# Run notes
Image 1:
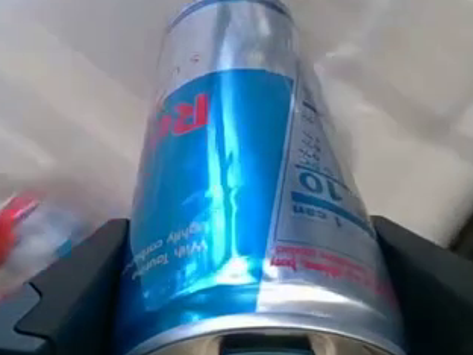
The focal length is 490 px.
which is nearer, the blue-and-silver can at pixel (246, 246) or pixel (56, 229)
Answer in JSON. {"value": "blue-and-silver can at pixel (246, 246)"}
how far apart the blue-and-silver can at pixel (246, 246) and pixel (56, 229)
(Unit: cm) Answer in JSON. {"value_cm": 27.4}
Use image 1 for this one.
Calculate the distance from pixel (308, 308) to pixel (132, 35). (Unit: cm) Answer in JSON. {"value_cm": 31.6}
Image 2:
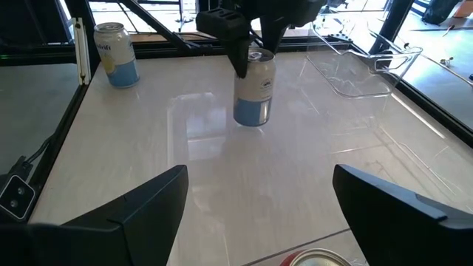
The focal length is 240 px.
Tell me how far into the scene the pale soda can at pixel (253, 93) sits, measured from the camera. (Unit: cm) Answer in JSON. {"value_cm": 37.7}
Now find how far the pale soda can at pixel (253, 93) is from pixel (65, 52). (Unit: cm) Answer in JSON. {"value_cm": 55.2}
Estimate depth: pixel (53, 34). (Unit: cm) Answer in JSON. {"value_cm": 212.6}
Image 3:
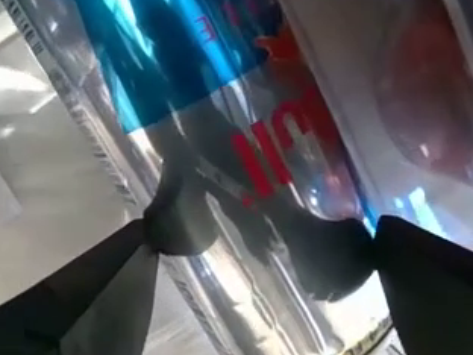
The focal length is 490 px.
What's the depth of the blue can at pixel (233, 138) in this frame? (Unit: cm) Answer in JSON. {"value_cm": 8.8}
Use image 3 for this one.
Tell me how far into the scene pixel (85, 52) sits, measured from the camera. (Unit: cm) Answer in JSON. {"value_cm": 8.4}
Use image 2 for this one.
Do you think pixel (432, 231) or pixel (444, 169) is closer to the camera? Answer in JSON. {"value": "pixel (432, 231)"}
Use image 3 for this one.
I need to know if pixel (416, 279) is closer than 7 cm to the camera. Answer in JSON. {"value": false}
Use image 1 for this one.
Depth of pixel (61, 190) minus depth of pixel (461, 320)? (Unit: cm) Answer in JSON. {"value_cm": 28.6}
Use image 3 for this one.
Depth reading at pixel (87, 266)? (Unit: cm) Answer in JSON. {"value_cm": 8.0}
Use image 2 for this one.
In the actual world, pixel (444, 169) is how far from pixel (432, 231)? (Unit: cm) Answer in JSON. {"value_cm": 45.9}
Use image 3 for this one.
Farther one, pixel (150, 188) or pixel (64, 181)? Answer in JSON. {"value": "pixel (64, 181)"}
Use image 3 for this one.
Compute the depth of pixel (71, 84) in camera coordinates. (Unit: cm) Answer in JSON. {"value_cm": 8.7}
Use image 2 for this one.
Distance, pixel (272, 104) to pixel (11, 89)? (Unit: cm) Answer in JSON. {"value_cm": 56.2}
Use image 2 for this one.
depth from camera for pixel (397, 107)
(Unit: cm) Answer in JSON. {"value_cm": 53.8}
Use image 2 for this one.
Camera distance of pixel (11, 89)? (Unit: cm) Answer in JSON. {"value_cm": 51.0}
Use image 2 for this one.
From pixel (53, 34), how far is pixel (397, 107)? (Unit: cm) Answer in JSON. {"value_cm": 271.4}
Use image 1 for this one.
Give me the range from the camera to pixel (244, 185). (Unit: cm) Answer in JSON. {"value_cm": 7.8}
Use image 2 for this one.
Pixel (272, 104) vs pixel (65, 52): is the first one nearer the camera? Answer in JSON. {"value": true}
